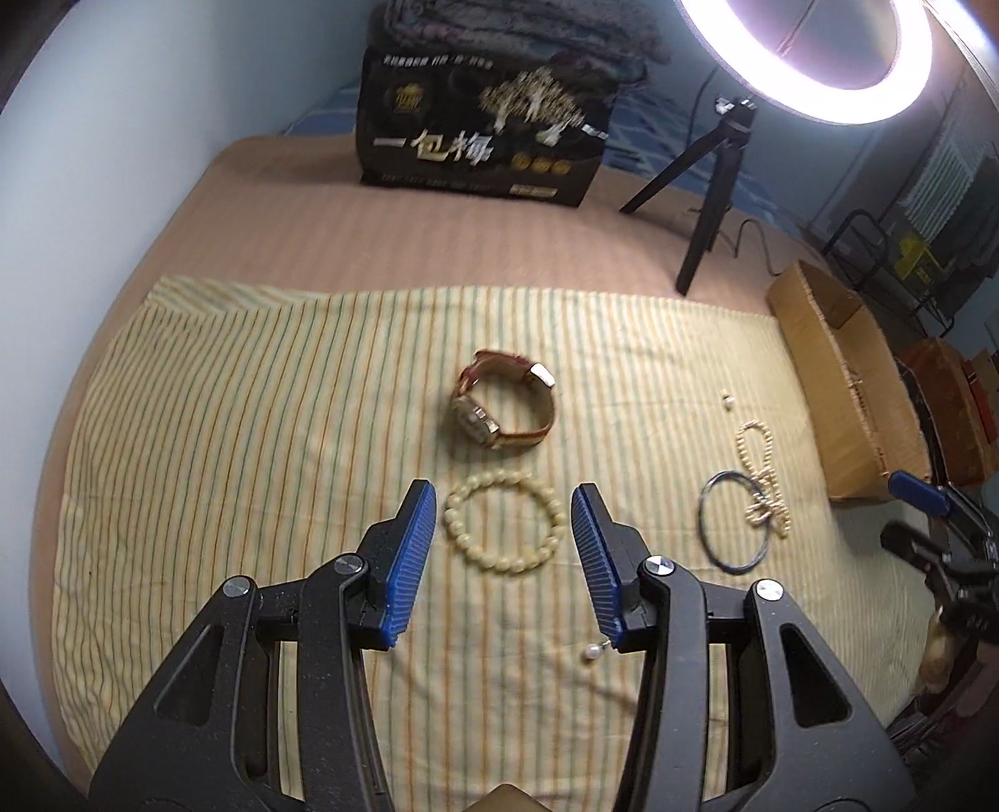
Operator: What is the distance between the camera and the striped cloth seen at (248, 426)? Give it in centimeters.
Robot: 18.9 centimeters
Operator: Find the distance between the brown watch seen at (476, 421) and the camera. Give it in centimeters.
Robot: 20.3 centimeters
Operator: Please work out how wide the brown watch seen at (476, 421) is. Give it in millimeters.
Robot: 61 millimeters
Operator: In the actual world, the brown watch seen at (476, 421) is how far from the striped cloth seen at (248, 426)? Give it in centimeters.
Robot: 13.5 centimeters
